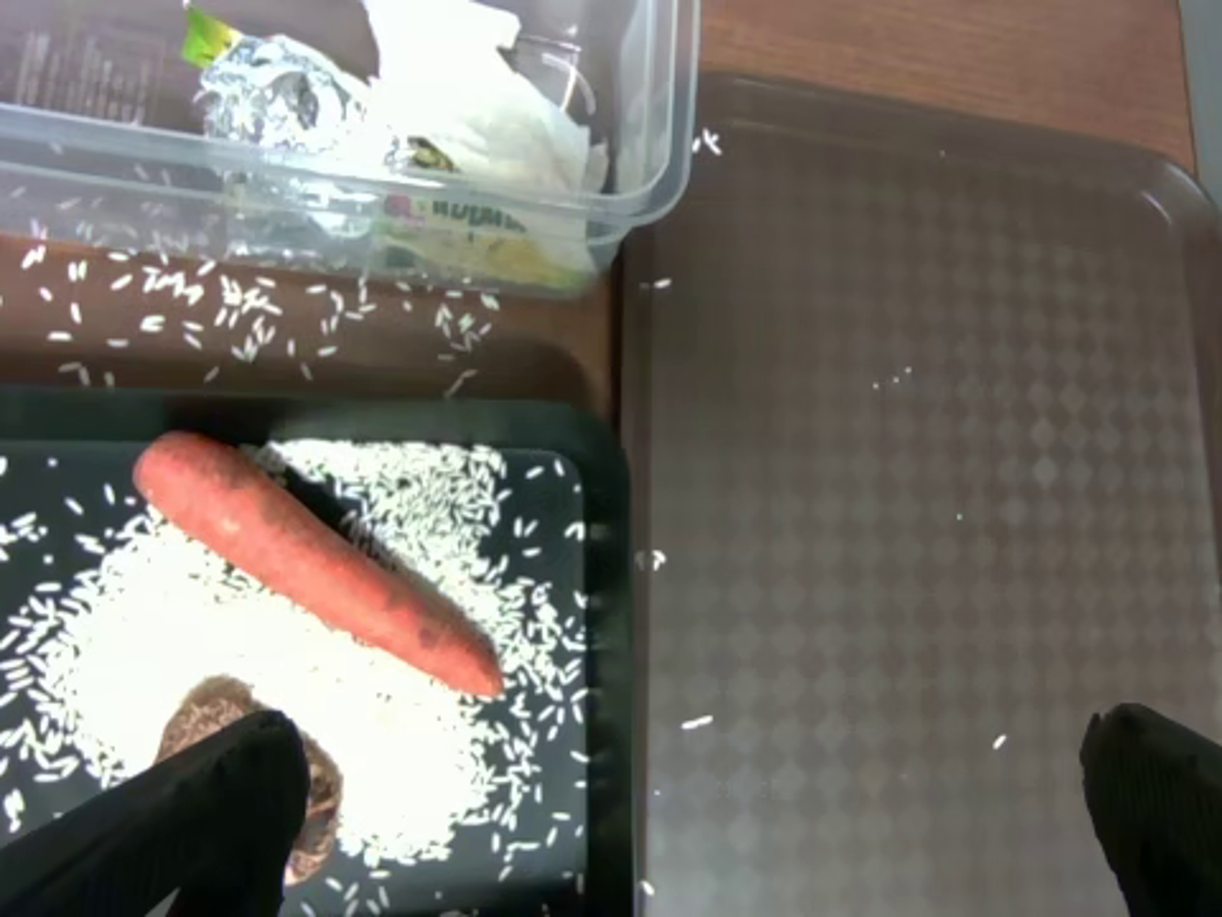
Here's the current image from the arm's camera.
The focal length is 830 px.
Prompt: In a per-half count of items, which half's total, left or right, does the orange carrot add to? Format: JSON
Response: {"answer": "left"}

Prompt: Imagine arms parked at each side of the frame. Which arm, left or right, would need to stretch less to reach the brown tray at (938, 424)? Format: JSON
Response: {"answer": "right"}

